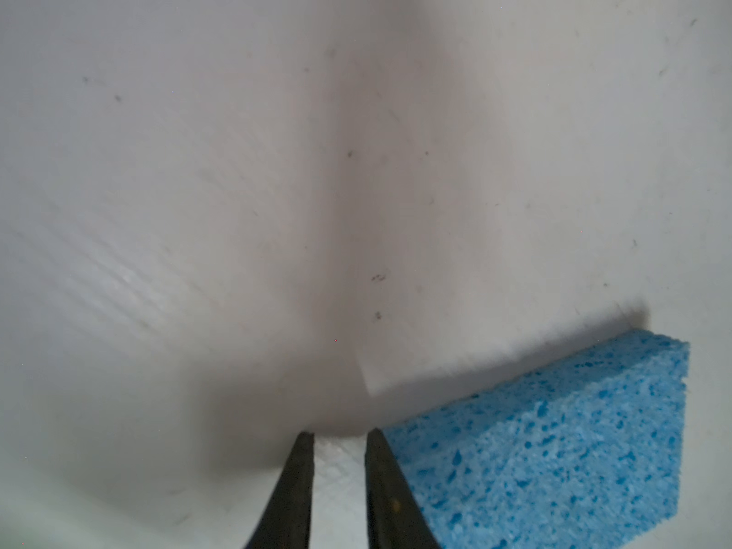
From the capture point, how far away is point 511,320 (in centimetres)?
11.0

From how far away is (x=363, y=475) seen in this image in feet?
0.341

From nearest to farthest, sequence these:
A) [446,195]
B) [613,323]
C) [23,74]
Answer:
[23,74] < [446,195] < [613,323]

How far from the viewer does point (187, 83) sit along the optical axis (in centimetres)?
6.4

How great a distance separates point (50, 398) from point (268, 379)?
5.1cm

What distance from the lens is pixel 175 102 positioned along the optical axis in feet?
0.210

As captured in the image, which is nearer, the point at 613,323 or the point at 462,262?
the point at 462,262

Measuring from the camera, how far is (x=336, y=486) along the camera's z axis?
101 mm

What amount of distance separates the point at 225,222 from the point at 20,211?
1.60 inches

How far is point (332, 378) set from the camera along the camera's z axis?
0.092m

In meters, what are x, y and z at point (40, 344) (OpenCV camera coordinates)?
(-0.074, 0.015, 0.064)

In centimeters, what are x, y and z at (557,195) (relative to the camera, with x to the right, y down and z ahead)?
(6.0, -2.4, 10.3)

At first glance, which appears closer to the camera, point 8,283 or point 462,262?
point 8,283

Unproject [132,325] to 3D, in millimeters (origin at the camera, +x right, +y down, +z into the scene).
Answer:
(-57, 12, 70)

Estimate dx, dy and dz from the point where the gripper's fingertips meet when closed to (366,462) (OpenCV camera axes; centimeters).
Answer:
(0.8, 0.8, 0.5)

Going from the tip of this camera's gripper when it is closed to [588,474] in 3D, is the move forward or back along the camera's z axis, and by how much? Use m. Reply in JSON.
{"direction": "forward", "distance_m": 0.020}

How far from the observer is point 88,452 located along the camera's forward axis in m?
0.072

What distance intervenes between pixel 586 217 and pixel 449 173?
0.054 metres

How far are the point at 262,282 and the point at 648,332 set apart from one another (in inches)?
5.45

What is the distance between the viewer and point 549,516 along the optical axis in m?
0.114

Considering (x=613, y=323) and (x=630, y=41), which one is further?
(x=613, y=323)

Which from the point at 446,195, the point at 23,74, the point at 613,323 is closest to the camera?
the point at 23,74

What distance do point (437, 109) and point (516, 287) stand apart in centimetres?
5.9

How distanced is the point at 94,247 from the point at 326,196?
0.055 m

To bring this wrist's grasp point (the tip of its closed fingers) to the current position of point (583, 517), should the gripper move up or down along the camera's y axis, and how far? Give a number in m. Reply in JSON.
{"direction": "down", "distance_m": 0.033}

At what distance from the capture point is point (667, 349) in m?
0.115

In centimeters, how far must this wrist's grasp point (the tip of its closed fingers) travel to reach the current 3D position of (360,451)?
1.0
